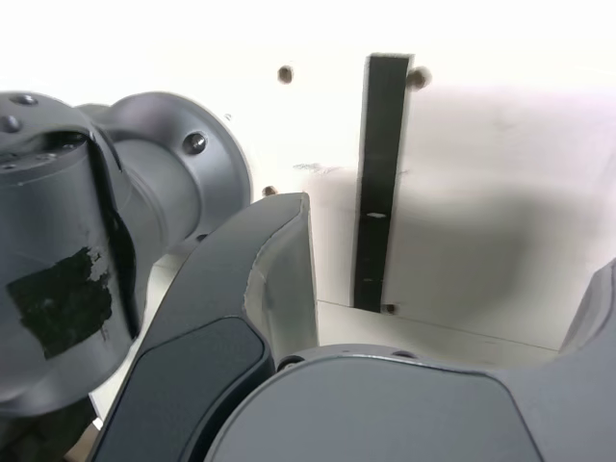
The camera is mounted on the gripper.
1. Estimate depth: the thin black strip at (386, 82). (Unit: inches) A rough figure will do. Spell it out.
seven inches
